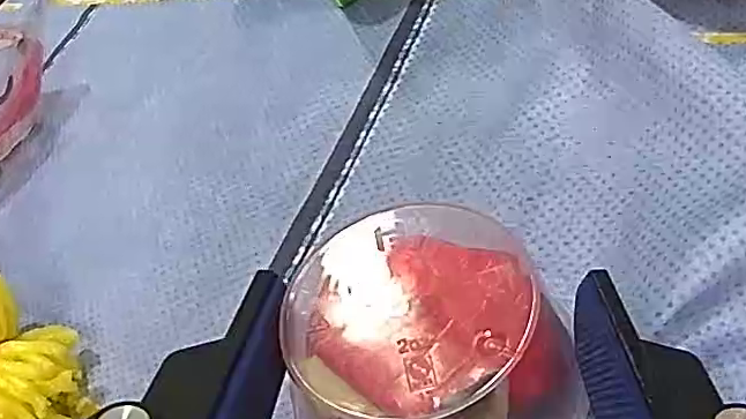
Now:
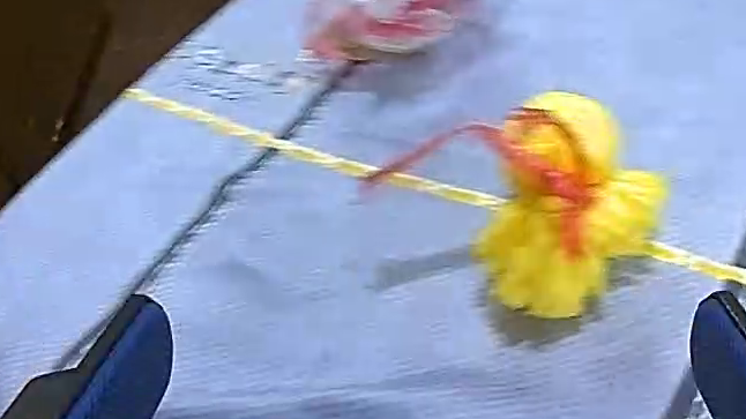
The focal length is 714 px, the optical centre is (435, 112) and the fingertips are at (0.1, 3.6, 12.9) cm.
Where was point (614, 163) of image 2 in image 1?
out of view
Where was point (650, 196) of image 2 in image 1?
[17, 375]
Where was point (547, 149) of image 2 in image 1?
out of view
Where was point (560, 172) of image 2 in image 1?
out of view
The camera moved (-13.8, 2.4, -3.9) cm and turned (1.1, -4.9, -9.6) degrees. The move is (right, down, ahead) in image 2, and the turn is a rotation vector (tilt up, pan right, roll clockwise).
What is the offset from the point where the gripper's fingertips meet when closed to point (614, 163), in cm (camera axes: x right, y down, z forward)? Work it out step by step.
Same point in image 1: out of view, so can't triangulate
Estimated depth ≈ 17.2 cm
Right of the camera = (x - centre x) · depth / focal length = (614 - 435) · 17.2 / 714 = 4.3 cm
Down from the camera = (y - centre y) · depth / focal length = (163 - 112) · 17.2 / 714 = 1.2 cm
From the fingertips = (right, down, depth) - fingertips = (4.3, 1.2, 17.2) - (0.1, 3.6, 12.9) = (4.2, -2.4, 4.3) cm
Between the fingers? no
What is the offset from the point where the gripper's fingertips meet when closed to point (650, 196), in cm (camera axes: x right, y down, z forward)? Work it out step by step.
Same point in image 1: (17, 375)
Lens distortion: too large to triangulate
Estimated depth ≈ 17.4 cm
Right of the camera ≈ 5.5 cm
Down from the camera ≈ 2.1 cm
From the fingertips = (right, down, depth) - fingertips = (5.5, 2.1, 17.4) - (0.1, 3.6, 12.9) = (5.4, -1.5, 4.5) cm
Between the fingers? no
